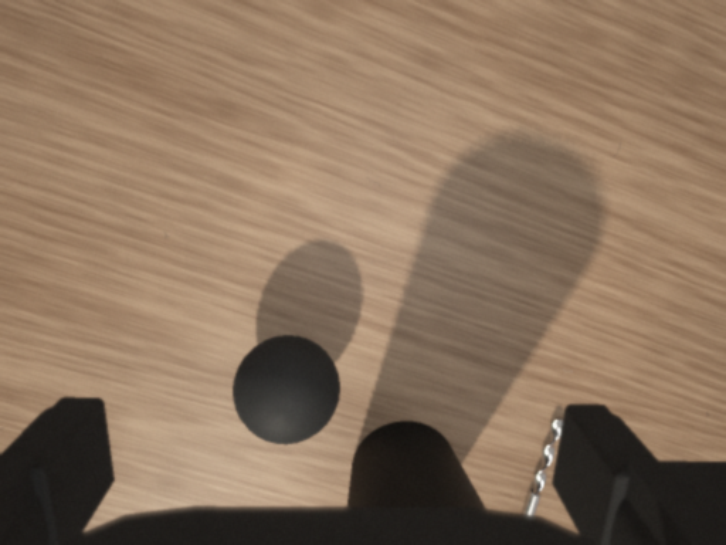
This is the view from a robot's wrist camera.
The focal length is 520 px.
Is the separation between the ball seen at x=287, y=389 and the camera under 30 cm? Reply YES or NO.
YES
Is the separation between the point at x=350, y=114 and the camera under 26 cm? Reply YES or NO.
YES
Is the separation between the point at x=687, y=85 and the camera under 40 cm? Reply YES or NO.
YES
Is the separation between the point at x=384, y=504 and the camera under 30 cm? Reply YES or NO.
YES
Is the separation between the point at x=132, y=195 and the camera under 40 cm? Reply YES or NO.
YES
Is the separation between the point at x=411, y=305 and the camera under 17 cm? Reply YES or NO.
NO
